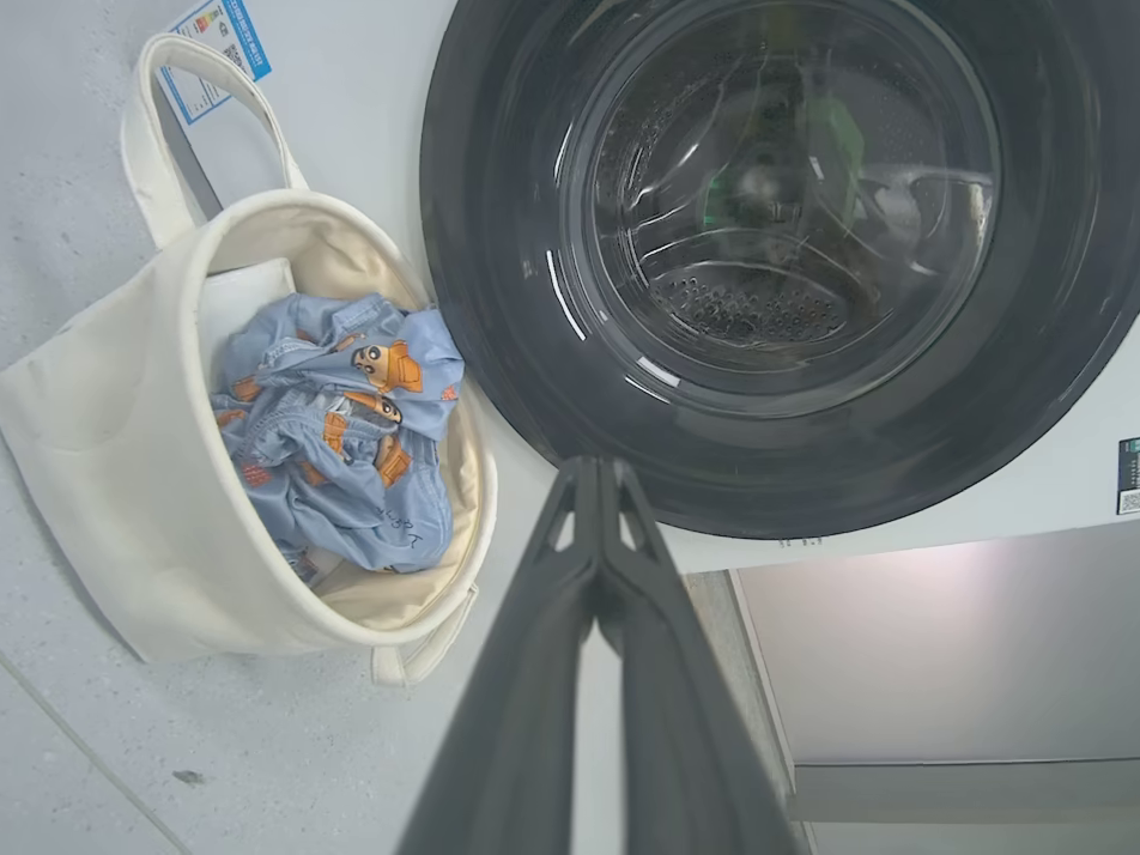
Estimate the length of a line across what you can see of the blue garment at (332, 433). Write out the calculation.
True size ≈ 17.0 cm
Opposite edges: (325, 548), (342, 301)
Size in pixels = √((342 − 325)² + (548 − 301)²) = 248 px
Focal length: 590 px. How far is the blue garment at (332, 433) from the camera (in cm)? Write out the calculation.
Depth = focal length × true size ÷ size in pixels = 590 × 17.0 ÷ 248 = 40.4 cm
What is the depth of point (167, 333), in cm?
26.7
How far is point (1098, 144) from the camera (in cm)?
33.9
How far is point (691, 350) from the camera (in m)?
0.49
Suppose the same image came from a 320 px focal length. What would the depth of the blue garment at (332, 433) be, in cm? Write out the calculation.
Depth = focal length × true size ÷ size in pixels = 320 × 17.0 ÷ 248 = 21.9 cm
